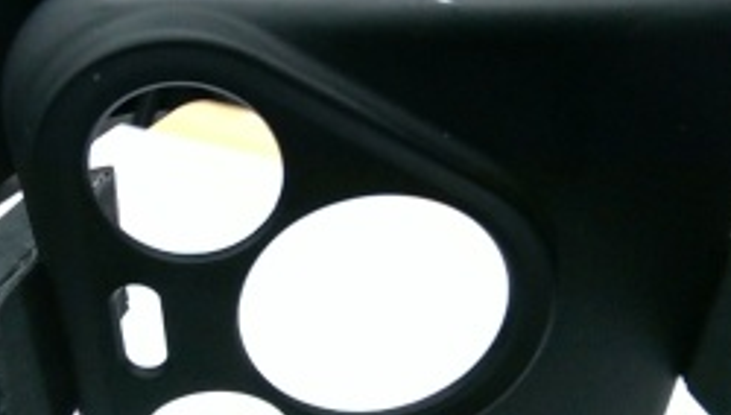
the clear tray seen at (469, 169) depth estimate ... No clear tray in view
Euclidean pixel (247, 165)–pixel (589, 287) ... 47 cm
